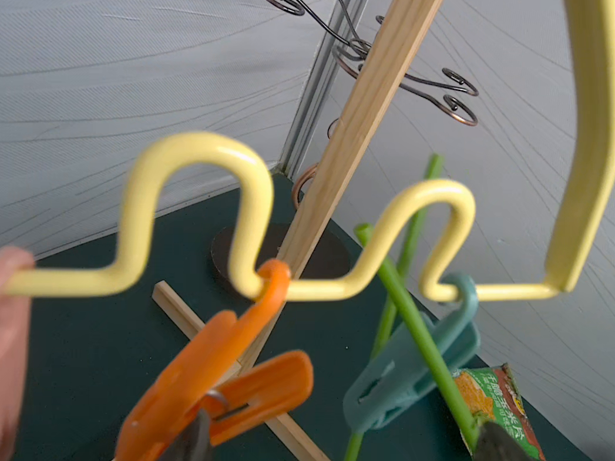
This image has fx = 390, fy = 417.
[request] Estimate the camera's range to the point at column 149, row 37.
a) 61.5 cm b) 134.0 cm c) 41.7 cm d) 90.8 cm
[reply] c
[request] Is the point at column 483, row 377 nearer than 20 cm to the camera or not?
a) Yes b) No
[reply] b
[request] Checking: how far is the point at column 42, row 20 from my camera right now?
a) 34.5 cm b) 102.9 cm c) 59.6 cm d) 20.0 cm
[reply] a
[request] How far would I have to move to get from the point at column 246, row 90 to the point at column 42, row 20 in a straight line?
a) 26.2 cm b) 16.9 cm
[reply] a
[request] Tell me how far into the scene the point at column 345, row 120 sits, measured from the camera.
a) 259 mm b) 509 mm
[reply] a
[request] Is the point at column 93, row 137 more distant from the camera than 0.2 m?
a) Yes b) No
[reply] a
